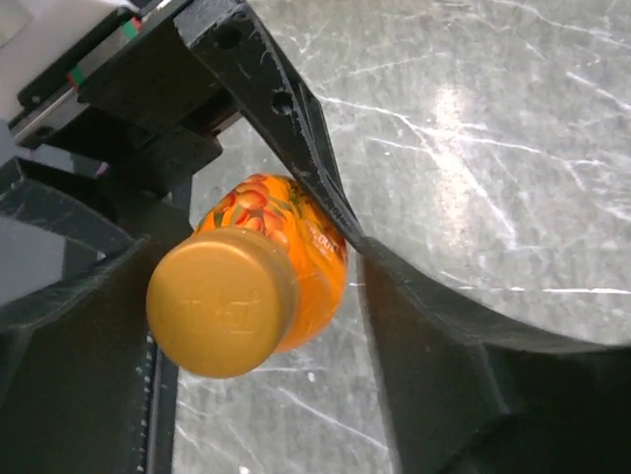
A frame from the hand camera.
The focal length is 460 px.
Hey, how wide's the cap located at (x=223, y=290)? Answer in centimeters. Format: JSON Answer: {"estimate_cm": 3.9}
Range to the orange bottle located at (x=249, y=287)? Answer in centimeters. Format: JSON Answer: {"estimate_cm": 12.0}
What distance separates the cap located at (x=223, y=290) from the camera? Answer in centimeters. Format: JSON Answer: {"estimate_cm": 12.1}
